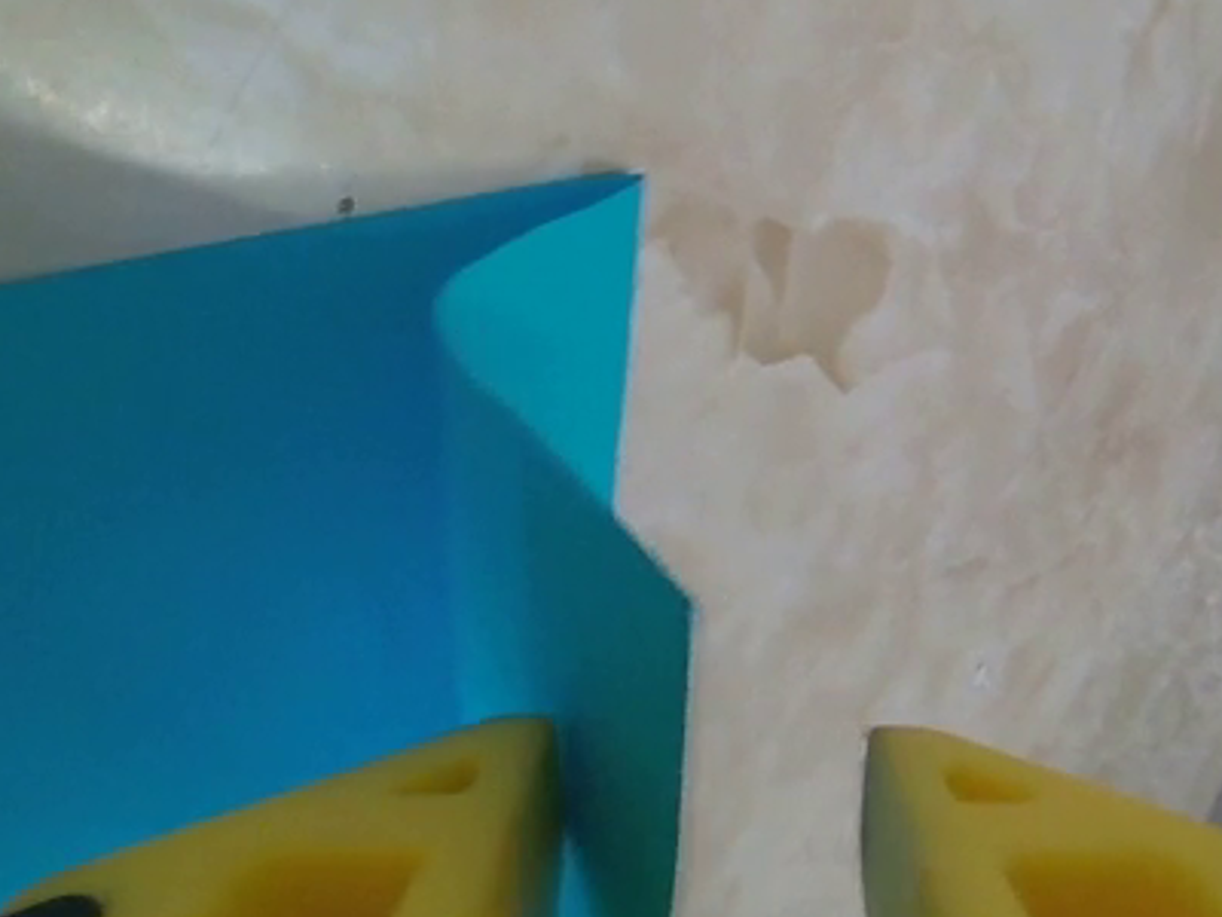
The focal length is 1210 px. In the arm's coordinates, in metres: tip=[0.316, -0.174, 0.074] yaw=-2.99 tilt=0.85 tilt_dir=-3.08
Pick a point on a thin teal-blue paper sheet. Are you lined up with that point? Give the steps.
Thin teal-blue paper sheet: pixel (129, 548)
Going straight down, the gripper lands at: (317, 496)
Offset right in the picture ≈ -0.019 m
Offset up in the picture ≈ 0.003 m
Picture right, in the arm's axes = (cos(yaw), sin(yaw)) = (cos(-2.99), sin(-2.99)) = (-0.989, -0.151)
Picture up, in the arm's axes = (-sin(yaw), cos(yaw)) = (0.151, -0.989)
Move = offset right × picture right + offset up × picture up = -0.019 × (-0.989, -0.151) + 0.003 × (0.151, -0.989) = (0.019, 0.000) m
New position = tip + move = (0.316, -0.174) + (0.019, 0.000) = (0.335, -0.174) m
Distance to move = √(0.019² + 0.000²) = 0.019 m
Lined up (within 0.02 m)? 0.019 < 0.02, so yes
